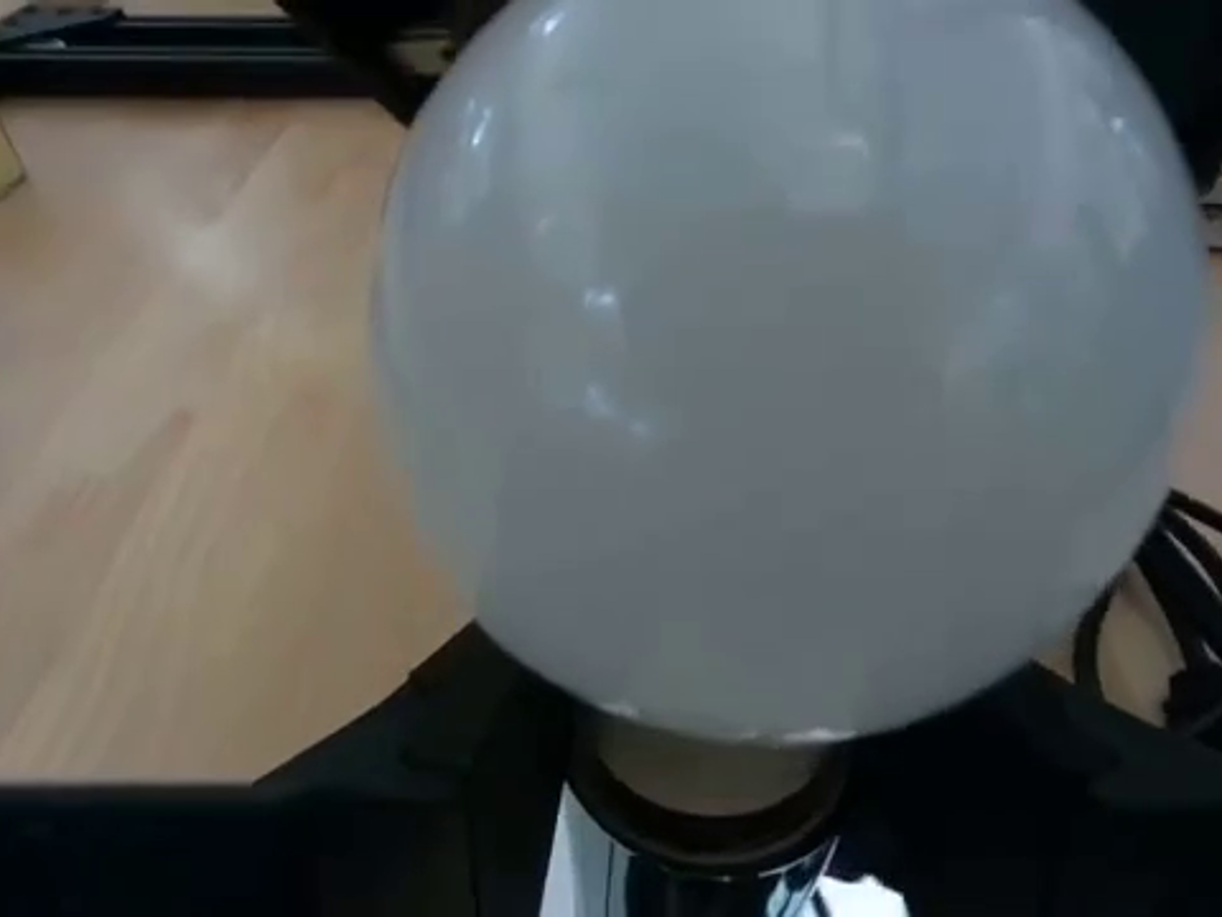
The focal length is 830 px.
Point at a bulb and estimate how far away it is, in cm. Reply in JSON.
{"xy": [790, 278], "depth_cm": 4.9}
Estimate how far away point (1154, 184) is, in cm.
5.4
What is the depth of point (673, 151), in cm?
5.0
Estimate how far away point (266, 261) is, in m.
0.32
